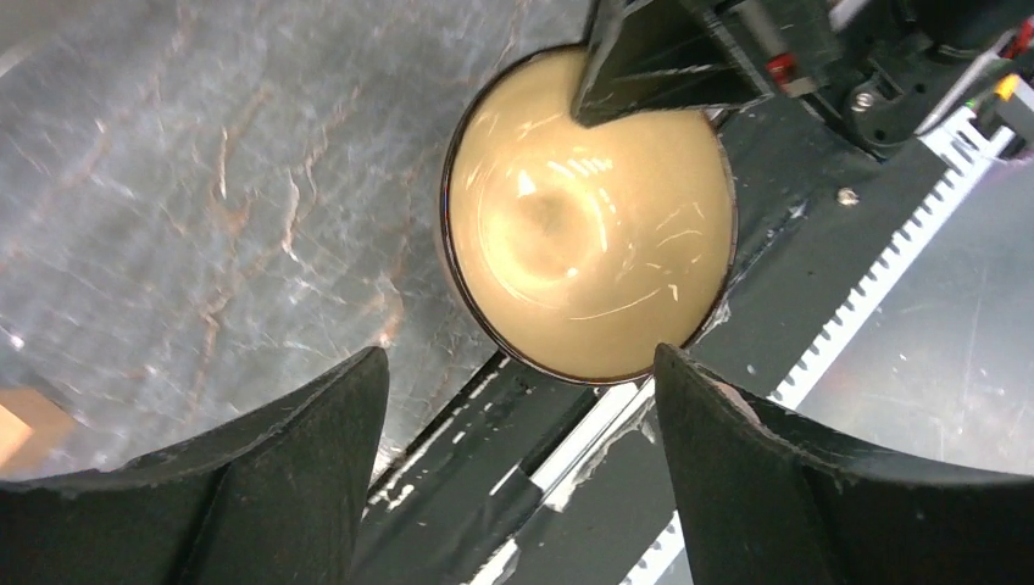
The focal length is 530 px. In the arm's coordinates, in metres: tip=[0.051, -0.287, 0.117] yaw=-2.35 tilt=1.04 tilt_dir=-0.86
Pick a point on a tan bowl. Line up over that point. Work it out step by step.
Tan bowl: at (587, 212)
Spot straight below the gripper: (489, 365)
Gap right in the image: about 0.043 m
Gap up in the image: about 0.070 m
Image right, in the arm's axes = (cos(yaw), sin(yaw)) = (cos(-2.35), sin(-2.35)) = (-0.703, -0.711)
Image up, in the arm's axes = (-sin(yaw), cos(yaw)) = (0.711, -0.703)
Move = gap right * image right + gap up * image up = 0.043 * (-0.703, -0.711) + 0.070 * (0.711, -0.703) = (0.020, -0.080) m
Goal = tip + move = (0.051, -0.287) + (0.020, -0.080) = (0.071, -0.367) m
Distance to move = sqrt(0.020^2 + (-0.080)^2) = 0.082 m
Lined up before the move (within 0.02 m)? 0.082 >= 0.02, so no
